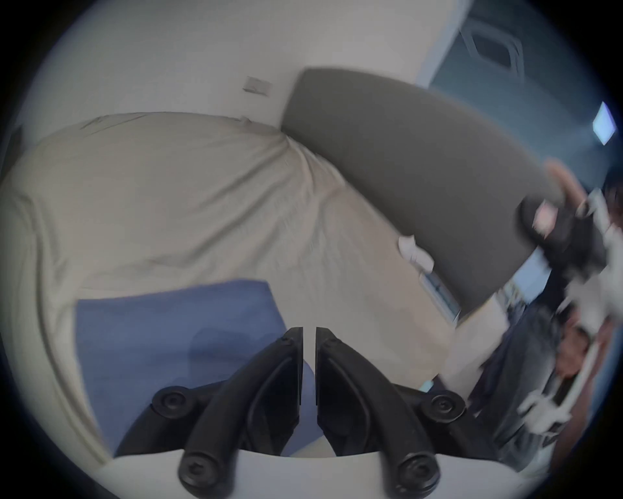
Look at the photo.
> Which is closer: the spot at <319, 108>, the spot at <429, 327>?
The spot at <429, 327>
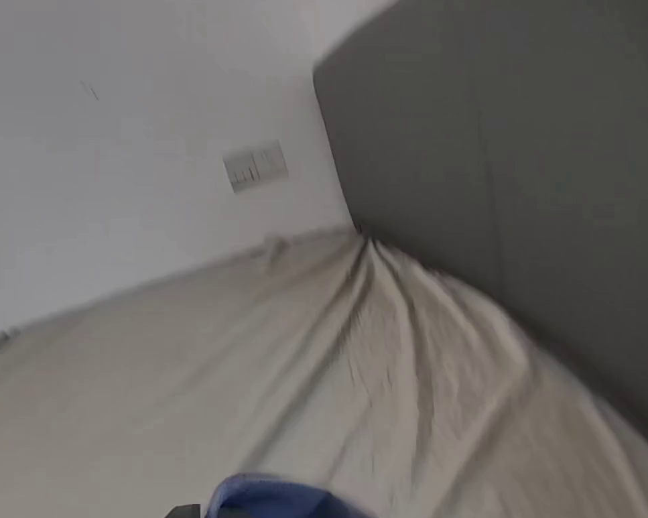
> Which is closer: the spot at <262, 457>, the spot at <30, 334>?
The spot at <262, 457>
